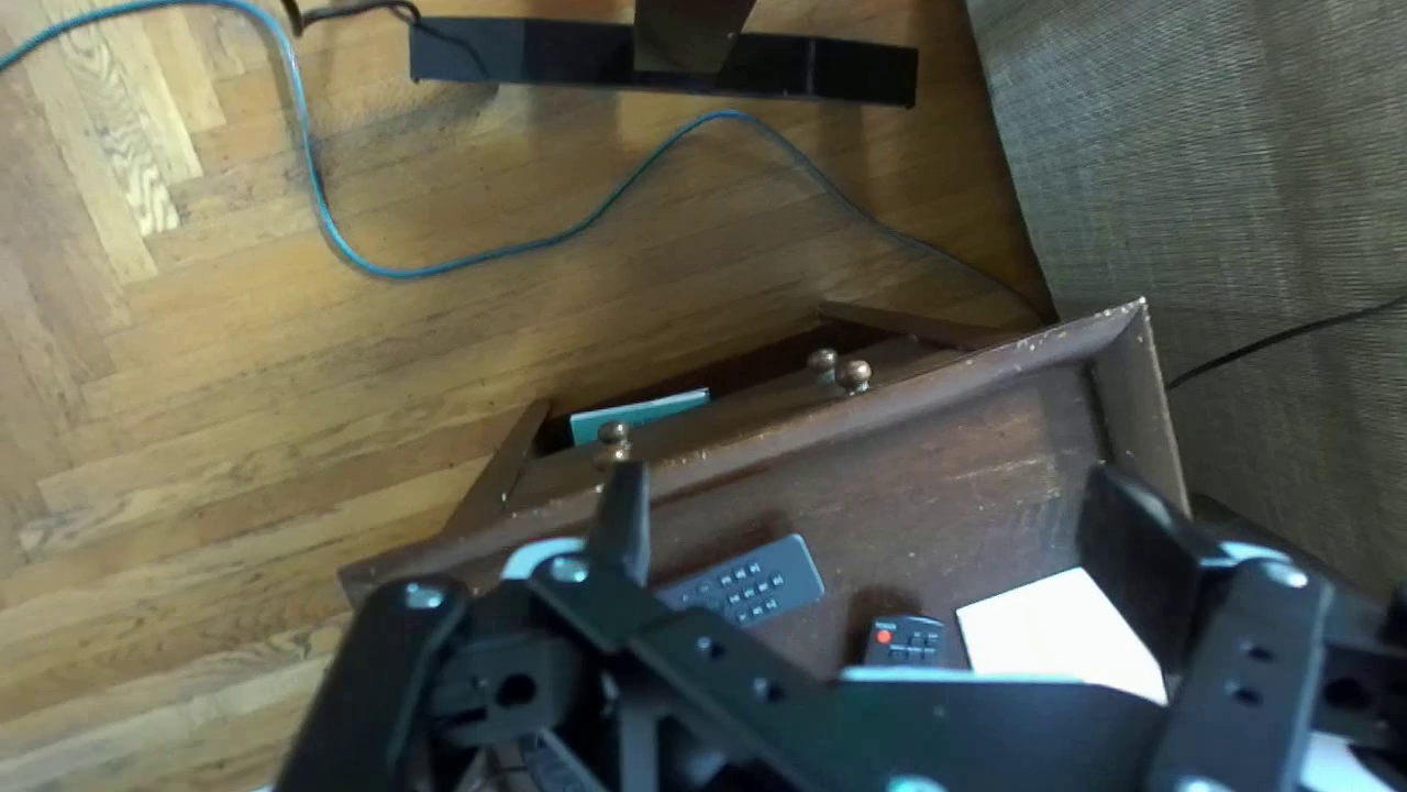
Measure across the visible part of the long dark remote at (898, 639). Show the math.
True span ≈ 4.7 cm
Endpoints: (869, 639), (942, 641)
Span in pixels = √((942 − 869)² + (641 − 639)²) = 73 px
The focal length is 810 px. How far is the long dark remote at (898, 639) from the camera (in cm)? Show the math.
Distance from the camera = focal length × true span ÷ span in pixels = 810 × 4.7 ÷ 73 = 52.2 cm
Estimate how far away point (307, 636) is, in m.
1.174
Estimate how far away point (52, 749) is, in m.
1.165
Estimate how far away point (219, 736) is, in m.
1.185
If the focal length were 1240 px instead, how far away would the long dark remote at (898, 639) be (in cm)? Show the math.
Distance from the camera = focal length × true span ÷ span in pixels = 1240 × 4.7 ÷ 73 = 79.8 cm
